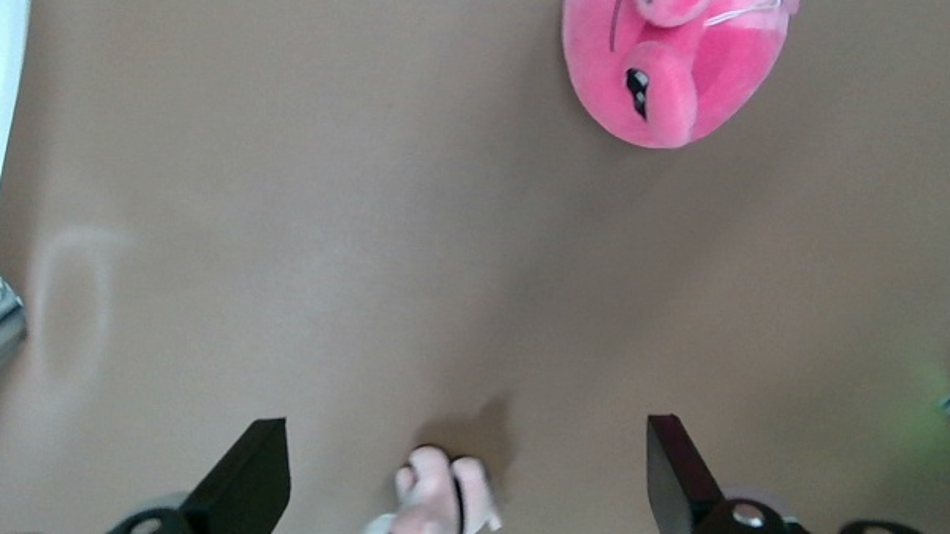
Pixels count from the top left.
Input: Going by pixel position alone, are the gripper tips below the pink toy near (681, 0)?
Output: Yes
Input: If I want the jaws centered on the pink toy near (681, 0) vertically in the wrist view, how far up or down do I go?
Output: Up 14.8 cm
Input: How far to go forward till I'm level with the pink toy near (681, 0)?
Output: 17.3 cm
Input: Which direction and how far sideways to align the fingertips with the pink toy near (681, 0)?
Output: Right 10.4 cm
